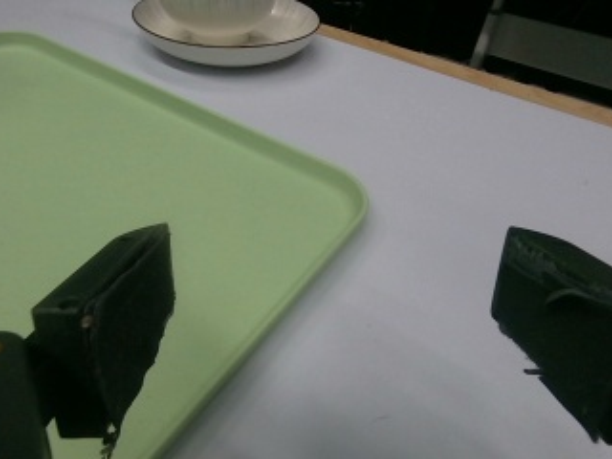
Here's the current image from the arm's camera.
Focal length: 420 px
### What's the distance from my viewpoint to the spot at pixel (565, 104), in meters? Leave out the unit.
0.444

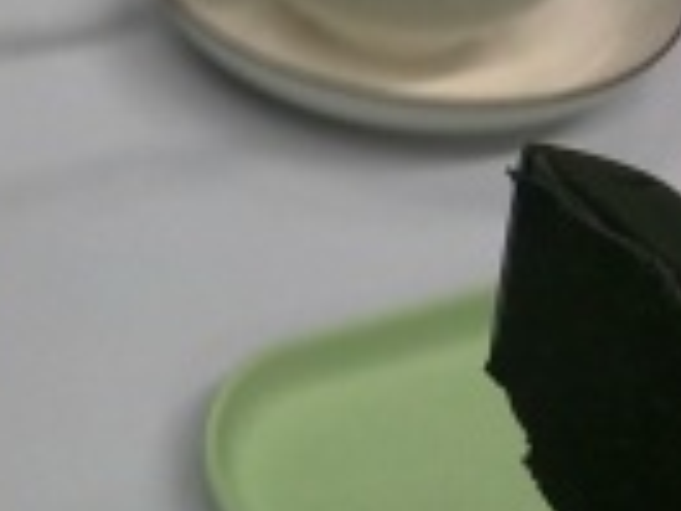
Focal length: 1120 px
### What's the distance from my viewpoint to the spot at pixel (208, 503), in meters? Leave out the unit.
0.256

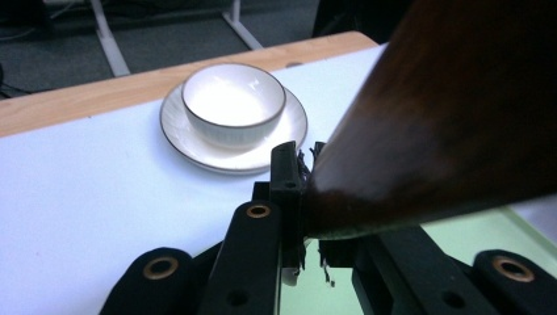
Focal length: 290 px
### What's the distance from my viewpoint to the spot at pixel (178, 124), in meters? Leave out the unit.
0.349

